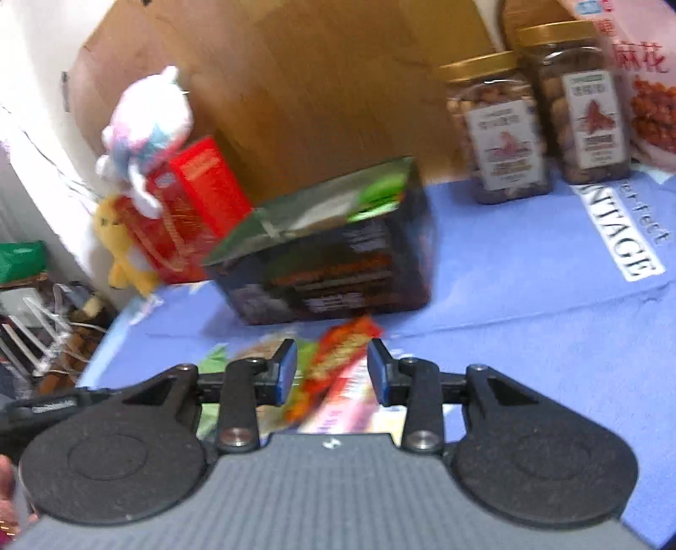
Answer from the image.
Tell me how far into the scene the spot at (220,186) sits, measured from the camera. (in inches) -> 16.7 inches
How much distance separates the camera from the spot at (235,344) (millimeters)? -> 300 millimeters
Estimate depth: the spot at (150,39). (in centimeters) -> 31.6 centimeters
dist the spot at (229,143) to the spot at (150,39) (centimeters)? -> 22.8 centimeters
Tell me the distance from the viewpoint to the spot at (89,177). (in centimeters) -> 53.9 centimeters
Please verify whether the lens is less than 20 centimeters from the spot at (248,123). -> No
